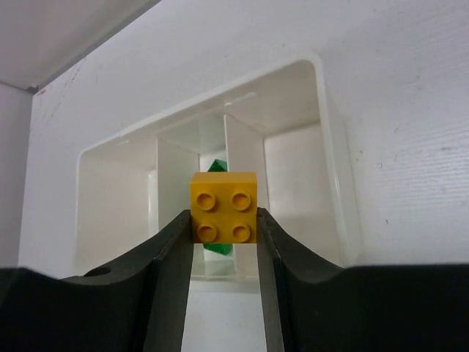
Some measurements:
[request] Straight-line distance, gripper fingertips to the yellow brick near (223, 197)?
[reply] 1.9 cm
